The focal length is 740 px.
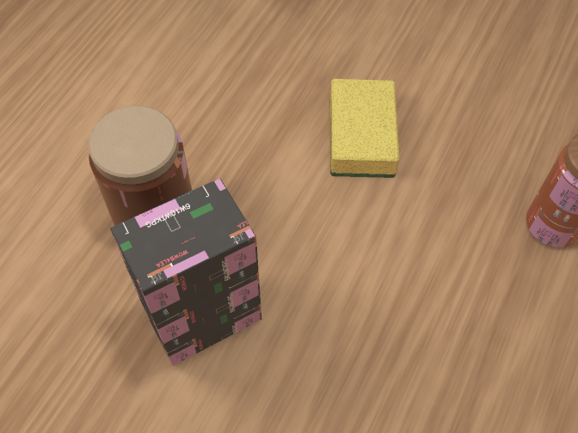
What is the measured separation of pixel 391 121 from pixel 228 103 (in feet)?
0.629

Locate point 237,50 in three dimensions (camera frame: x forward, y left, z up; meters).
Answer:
(0.900, 0.062, 0.201)

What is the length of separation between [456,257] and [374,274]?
0.088 metres

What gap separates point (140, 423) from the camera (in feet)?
2.227

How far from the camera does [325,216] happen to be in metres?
0.787

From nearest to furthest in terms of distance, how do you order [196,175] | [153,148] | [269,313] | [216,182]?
1. [216,182]
2. [153,148]
3. [269,313]
4. [196,175]

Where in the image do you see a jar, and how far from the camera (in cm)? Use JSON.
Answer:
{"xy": [577, 188], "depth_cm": 67.3}

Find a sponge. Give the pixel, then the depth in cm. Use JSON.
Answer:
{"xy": [363, 128], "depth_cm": 80.0}

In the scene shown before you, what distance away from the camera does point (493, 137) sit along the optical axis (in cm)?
84.0

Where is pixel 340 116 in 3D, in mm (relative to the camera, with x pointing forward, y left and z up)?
(808, -56, 109)

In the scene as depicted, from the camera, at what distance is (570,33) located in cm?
92.0

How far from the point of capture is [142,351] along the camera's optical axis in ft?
2.337

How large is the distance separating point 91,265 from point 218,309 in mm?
174

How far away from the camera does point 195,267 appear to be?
56.8cm

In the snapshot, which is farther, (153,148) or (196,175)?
(196,175)

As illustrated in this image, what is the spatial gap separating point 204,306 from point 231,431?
0.128 metres

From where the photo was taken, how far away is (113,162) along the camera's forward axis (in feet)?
2.144

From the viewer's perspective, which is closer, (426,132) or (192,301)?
(192,301)

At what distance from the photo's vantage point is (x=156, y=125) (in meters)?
0.673
